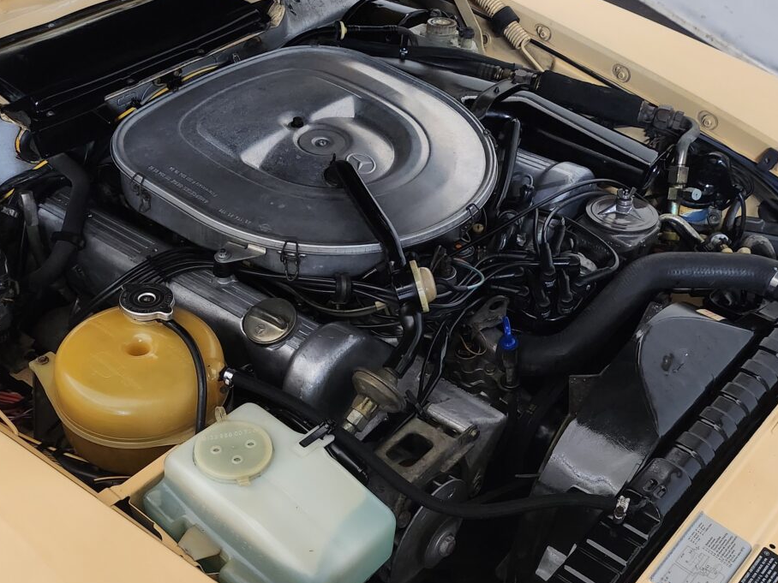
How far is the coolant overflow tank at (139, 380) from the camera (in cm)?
116.6
